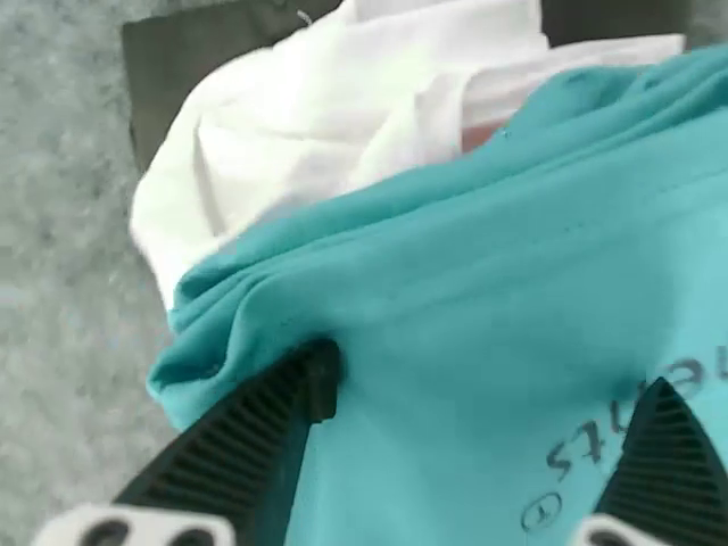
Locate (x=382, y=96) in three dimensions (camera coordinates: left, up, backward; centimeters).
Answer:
(-0.2, 4.2, -12.2)

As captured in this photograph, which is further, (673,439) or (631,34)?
(631,34)

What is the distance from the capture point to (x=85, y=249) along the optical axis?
0.17 m

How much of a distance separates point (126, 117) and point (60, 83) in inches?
0.87

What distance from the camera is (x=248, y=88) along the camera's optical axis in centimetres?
12.7

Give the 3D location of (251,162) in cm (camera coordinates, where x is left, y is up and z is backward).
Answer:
(2.9, 2.6, -12.1)

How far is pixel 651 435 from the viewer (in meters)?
0.10

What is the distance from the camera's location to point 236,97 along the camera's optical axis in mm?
128

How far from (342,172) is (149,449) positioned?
5.39 inches

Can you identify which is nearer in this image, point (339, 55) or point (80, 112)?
point (339, 55)

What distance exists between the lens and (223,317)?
10.6cm

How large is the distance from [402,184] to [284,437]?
0.184 feet

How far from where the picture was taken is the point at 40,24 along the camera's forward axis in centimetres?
15.4

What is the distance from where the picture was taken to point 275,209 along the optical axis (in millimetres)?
115

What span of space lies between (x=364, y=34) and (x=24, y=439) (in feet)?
0.61

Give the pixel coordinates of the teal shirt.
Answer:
[512,342]

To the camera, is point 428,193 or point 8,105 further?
point 8,105

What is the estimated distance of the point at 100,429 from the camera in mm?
189
